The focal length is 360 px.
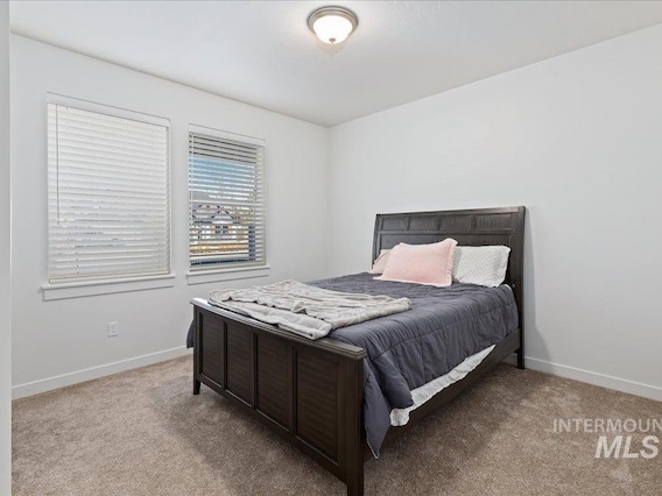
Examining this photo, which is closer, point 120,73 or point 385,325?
point 385,325

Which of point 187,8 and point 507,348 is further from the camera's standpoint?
point 507,348

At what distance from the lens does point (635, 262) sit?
2.55m

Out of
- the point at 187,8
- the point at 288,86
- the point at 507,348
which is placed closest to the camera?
the point at 187,8

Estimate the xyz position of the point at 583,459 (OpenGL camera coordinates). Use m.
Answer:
(1.29, -1.08, -1.84)

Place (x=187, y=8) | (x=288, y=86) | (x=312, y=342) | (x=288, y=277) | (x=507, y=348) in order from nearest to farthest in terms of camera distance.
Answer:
1. (x=312, y=342)
2. (x=187, y=8)
3. (x=507, y=348)
4. (x=288, y=86)
5. (x=288, y=277)

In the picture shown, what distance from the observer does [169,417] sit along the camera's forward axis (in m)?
2.31

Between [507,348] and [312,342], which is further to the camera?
[507,348]

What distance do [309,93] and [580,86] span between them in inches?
91.9

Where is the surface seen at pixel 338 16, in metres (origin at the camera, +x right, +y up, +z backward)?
(0.05, 1.47, -2.30)

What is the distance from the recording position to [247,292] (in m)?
2.59

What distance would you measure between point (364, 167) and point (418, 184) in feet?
2.72

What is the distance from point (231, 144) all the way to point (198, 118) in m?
0.42

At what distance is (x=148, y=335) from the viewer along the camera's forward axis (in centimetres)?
326

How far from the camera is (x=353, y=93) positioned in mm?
3643

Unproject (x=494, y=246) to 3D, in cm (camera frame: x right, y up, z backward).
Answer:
(142, 1, -314)

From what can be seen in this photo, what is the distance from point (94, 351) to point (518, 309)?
11.4 ft

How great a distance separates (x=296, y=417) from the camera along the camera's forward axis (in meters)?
1.81

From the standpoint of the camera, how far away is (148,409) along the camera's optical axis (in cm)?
243

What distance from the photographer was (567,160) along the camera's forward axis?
2.85m

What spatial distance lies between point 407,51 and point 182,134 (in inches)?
84.6

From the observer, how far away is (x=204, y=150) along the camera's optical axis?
3.64 meters

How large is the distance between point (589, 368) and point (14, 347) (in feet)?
14.0
